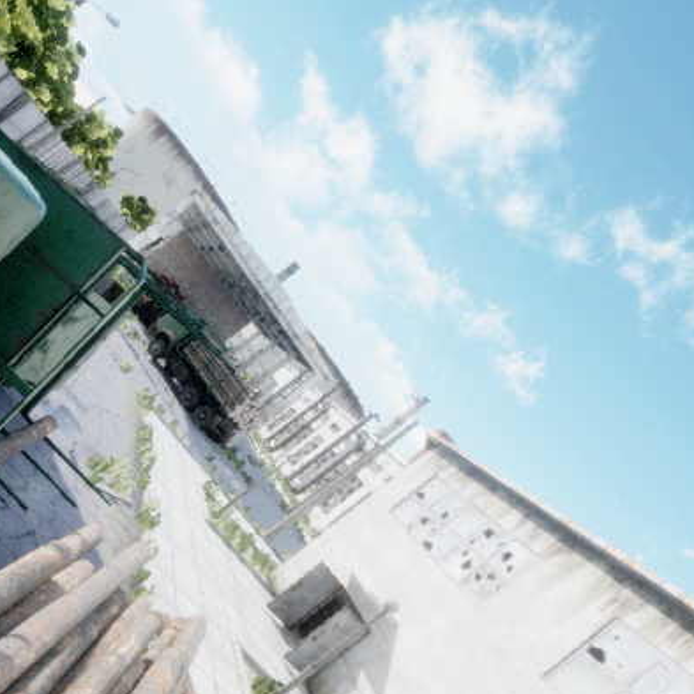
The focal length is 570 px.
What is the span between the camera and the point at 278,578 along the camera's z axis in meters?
19.2

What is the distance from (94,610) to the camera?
6.18m

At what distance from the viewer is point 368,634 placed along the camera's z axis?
15.1m

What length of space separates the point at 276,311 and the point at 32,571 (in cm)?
3008

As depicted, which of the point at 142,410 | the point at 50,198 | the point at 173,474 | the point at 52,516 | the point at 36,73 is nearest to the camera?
the point at 50,198

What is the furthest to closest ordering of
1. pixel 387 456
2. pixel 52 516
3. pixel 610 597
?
1. pixel 387 456
2. pixel 610 597
3. pixel 52 516

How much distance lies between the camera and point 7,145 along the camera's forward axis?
558 cm

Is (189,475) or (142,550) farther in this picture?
(189,475)

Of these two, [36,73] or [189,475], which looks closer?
[189,475]

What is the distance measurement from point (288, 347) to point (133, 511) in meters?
31.0

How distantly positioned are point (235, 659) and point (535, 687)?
6.31 meters

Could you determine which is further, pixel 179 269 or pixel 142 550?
pixel 179 269

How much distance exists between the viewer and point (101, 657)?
5357 mm

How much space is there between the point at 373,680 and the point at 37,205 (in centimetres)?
1369

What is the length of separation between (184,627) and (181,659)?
221 cm

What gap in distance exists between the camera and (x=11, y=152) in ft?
18.2

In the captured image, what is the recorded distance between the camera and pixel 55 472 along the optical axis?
9622mm

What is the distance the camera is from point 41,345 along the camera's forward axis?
9.27m

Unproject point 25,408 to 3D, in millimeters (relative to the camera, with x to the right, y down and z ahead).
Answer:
(-6106, 1183, 10038)

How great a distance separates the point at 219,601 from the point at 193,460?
10.3 m

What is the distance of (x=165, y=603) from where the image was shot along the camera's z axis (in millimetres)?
10009

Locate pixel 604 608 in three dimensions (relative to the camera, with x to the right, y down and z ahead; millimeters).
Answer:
(5522, 5734, 12484)

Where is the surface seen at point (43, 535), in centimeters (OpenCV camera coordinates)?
(-450, 280, 770)
